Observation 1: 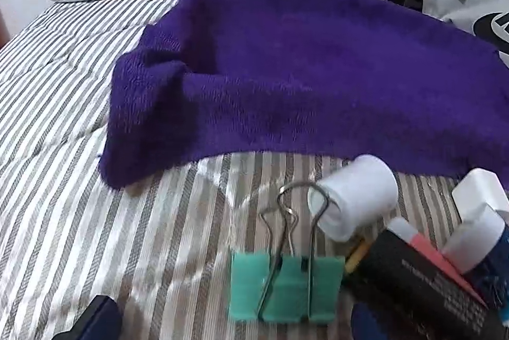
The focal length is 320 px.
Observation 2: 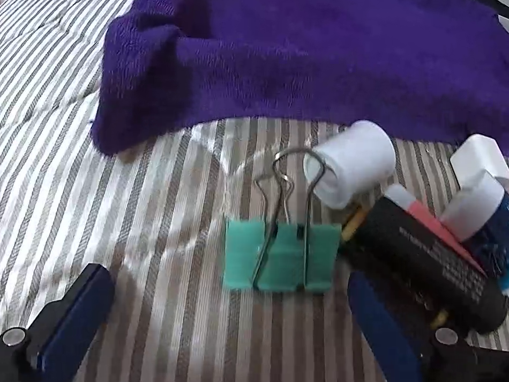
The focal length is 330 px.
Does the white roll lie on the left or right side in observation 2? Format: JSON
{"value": "right"}

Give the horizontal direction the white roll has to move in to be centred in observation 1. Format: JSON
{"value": "left"}

